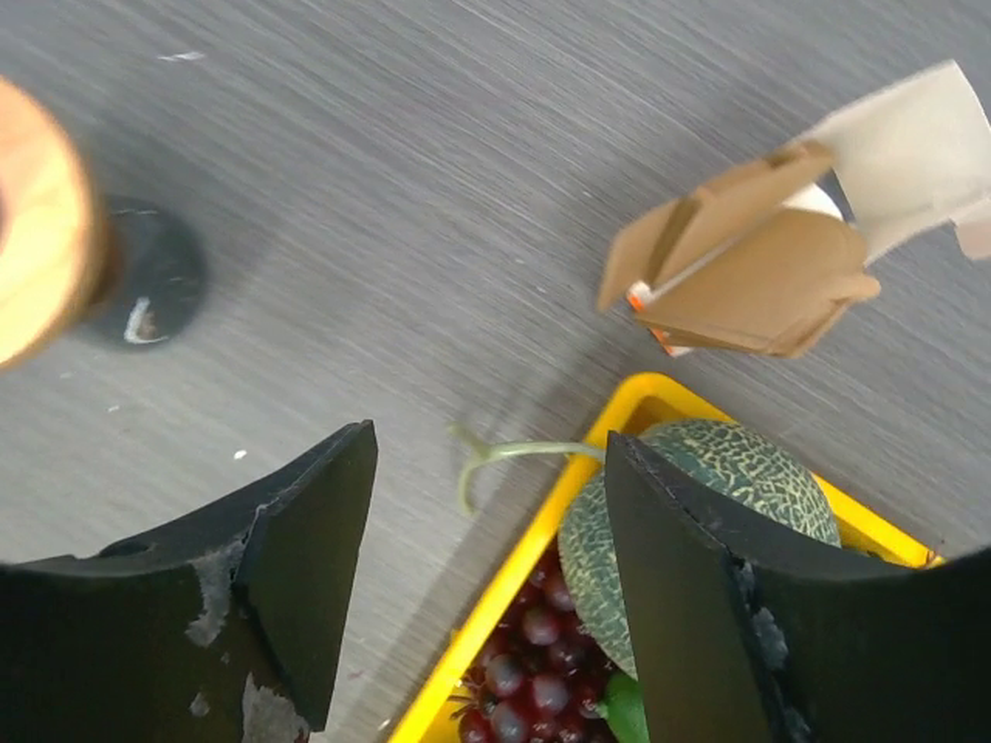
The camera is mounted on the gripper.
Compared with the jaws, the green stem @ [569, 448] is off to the right.
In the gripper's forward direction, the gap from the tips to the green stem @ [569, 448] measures 8.2 centimeters.
